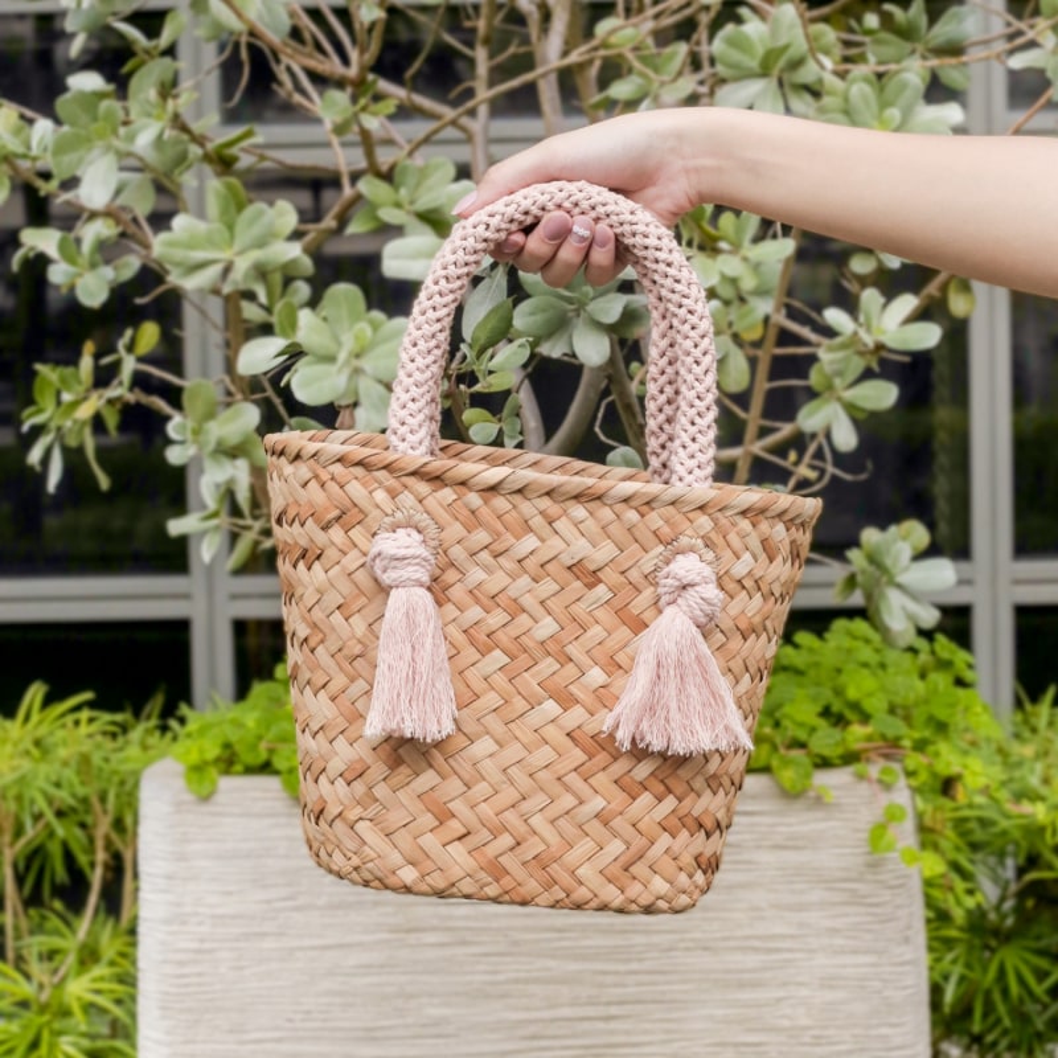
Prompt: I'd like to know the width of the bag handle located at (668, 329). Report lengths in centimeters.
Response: 16 cm.

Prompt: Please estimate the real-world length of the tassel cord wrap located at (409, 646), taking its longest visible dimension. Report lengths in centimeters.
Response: 11 cm.

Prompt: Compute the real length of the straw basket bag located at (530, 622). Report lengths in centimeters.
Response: 36 cm.

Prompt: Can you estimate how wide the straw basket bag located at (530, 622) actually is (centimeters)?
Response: 25 cm.

